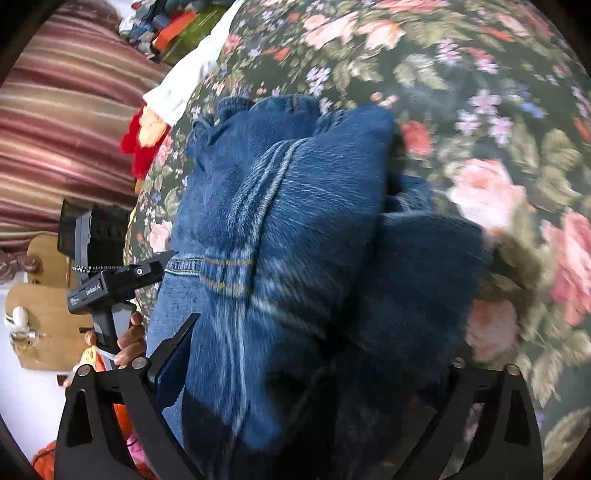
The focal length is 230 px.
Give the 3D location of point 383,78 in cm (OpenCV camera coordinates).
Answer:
(5.0, -10.0, 9.8)

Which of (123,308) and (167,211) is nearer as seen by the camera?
(123,308)

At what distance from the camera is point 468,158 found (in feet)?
0.272

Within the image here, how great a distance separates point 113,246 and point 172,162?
0.633 ft

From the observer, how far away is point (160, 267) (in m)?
0.172

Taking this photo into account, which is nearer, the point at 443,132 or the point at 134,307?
the point at 443,132

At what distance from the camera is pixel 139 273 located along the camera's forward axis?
6.35 inches

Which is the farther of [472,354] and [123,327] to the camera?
[123,327]

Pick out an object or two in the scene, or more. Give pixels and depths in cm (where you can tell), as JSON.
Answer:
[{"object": "dark green bedspread", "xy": [499, 92]}, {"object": "white cloth", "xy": [192, 78], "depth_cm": 38.8}]

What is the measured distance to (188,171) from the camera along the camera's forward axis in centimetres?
32.0

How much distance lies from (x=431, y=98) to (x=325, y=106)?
0.072m

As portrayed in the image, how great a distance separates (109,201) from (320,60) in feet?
6.133

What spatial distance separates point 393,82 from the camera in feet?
0.312

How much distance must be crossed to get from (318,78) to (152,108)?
54.2cm

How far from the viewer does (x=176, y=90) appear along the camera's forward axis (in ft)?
1.329

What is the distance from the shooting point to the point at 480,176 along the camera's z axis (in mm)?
79

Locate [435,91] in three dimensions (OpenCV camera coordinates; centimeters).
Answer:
(7.4, -8.5, 8.3)

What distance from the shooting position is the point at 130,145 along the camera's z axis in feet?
1.534
